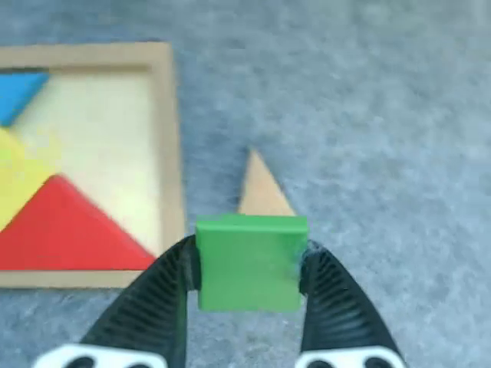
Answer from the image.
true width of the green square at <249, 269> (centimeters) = 3
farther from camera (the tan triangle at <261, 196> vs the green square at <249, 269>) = tan triangle
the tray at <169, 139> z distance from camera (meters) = 0.17
